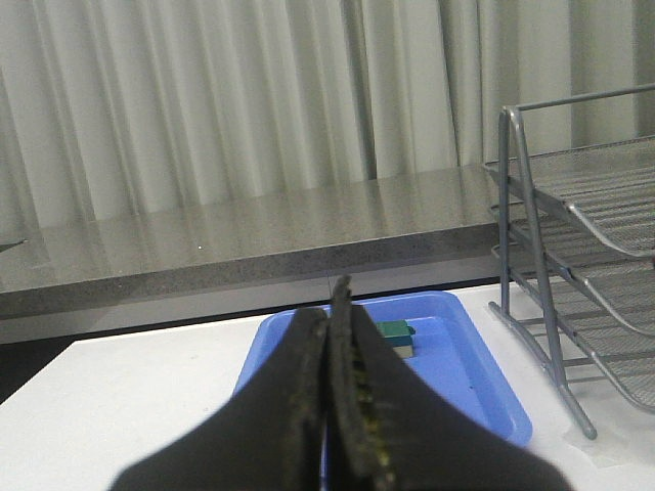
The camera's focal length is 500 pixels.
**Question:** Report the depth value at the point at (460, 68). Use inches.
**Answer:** 49.0 inches.

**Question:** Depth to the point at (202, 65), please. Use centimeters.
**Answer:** 129.5 centimeters.

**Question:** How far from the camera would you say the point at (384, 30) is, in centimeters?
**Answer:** 124.3 centimeters.

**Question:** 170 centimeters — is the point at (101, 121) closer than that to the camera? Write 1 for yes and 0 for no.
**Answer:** 1

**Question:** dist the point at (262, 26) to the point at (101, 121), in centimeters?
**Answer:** 49.7 centimeters.

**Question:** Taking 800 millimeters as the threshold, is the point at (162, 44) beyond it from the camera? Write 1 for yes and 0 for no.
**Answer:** 1

